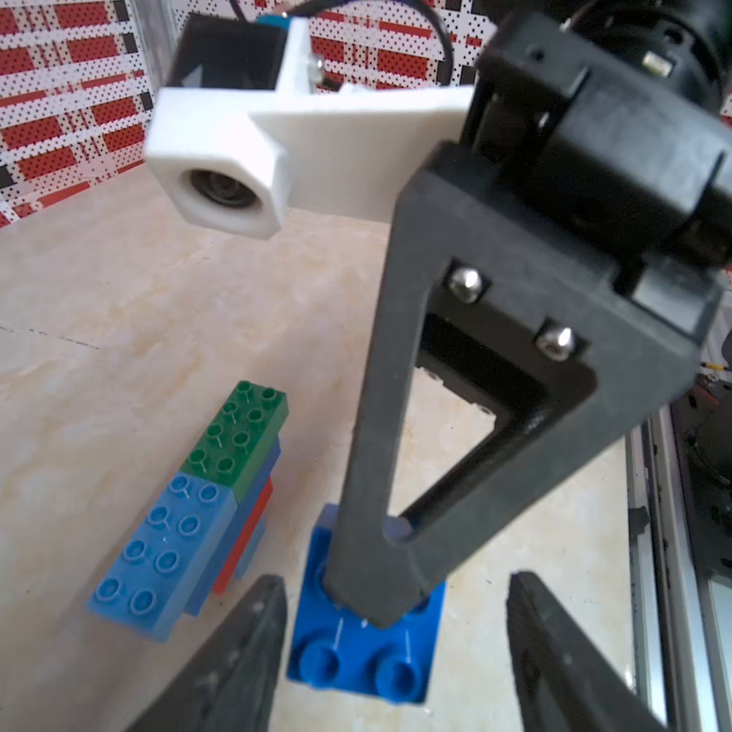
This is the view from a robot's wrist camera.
### To drag the blue toy brick at (195, 520) away from the dark blue square brick at (365, 646), should I pull it leftward in the picture?
Yes

### Hooking the blue toy brick at (195, 520) and towing it rightward across the picture would take it which way, away from the centre or toward the centre?
Toward the centre

